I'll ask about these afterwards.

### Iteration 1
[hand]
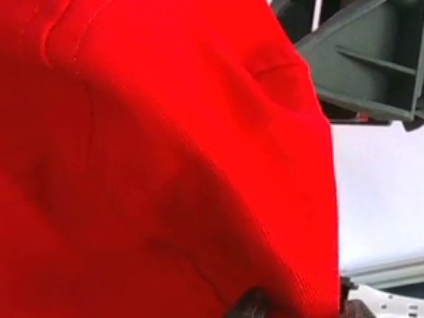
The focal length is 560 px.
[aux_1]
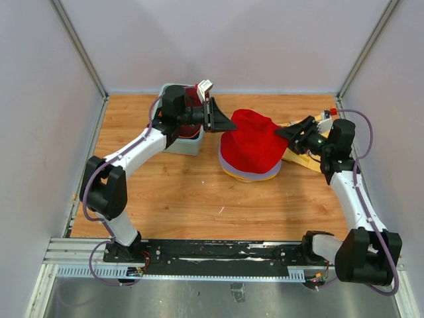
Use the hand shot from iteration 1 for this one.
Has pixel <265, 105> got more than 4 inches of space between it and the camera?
yes


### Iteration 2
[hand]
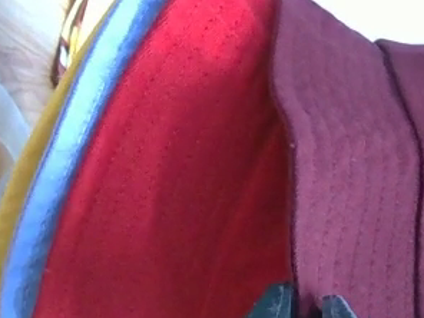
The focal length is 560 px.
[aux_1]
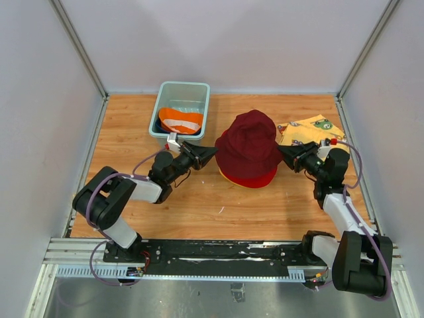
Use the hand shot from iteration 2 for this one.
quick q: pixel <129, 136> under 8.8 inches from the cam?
yes


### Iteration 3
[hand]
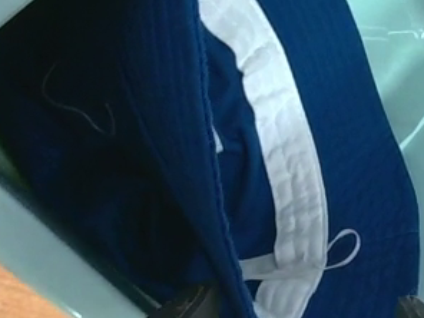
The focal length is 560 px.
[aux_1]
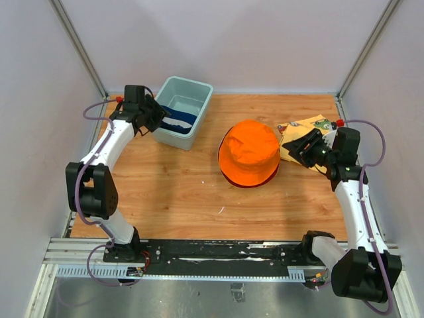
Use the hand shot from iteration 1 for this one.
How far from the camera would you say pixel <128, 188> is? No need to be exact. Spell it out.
six inches

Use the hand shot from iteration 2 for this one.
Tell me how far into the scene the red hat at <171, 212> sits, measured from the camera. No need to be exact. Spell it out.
seven inches

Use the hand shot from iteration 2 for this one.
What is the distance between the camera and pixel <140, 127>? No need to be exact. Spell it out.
seven inches

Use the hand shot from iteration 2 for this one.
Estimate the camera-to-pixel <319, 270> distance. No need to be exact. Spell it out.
six inches

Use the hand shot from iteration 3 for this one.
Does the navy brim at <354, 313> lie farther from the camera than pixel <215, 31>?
no

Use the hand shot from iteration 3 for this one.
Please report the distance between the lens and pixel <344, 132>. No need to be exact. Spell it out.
thirteen inches

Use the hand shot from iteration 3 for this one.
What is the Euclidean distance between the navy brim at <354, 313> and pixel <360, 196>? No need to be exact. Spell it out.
three inches

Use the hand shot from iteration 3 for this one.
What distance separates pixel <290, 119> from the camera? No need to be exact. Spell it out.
thirteen inches

